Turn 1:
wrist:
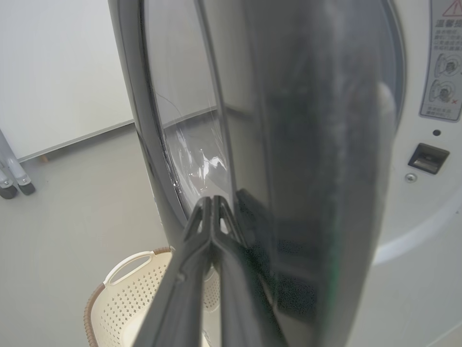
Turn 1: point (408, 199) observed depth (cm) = 22.3
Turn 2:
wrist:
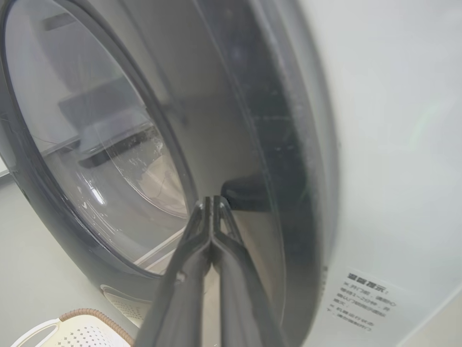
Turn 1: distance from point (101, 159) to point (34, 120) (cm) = 30.1
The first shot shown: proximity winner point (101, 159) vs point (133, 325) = point (133, 325)
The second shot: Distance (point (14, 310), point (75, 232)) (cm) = 44.1
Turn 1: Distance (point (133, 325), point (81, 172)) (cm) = 70.0
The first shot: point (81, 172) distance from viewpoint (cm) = 95.3
